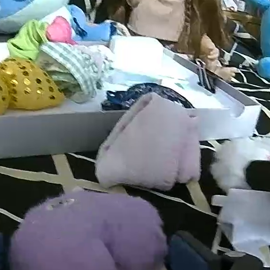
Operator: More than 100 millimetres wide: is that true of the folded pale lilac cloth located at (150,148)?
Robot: no
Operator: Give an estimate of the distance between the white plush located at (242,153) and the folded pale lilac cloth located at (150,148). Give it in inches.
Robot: 2.6 inches
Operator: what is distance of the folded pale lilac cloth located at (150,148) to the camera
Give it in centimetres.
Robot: 22.7 centimetres
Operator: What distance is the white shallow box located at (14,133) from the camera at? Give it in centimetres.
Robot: 26.0 centimetres
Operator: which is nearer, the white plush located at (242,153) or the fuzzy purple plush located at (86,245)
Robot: the fuzzy purple plush
